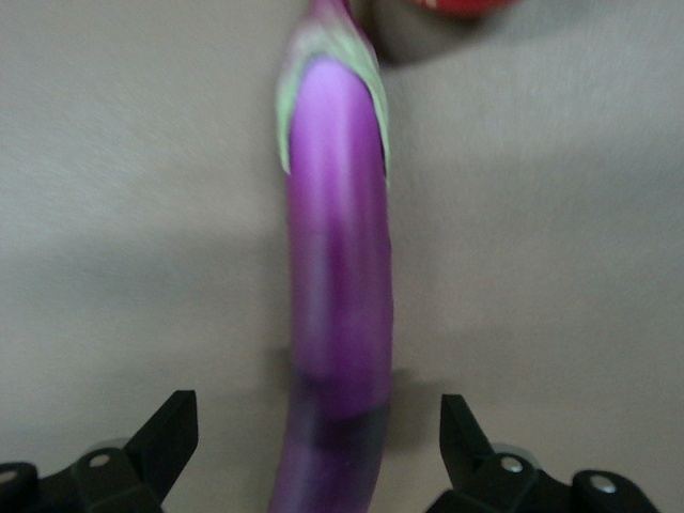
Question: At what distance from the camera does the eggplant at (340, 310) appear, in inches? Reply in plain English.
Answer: The eggplant at (340, 310) lies at roughly 5.3 inches from the camera.

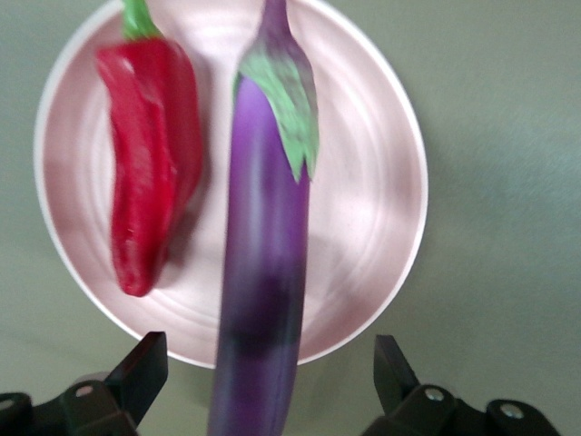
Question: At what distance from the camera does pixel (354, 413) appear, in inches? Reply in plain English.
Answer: Pixel (354, 413) lies at roughly 9.0 inches from the camera.

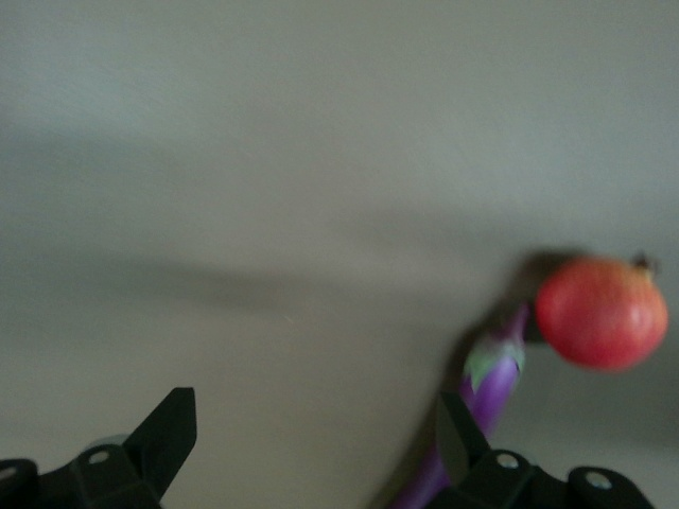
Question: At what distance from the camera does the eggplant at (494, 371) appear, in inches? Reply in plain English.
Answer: The eggplant at (494, 371) lies at roughly 11.6 inches from the camera.

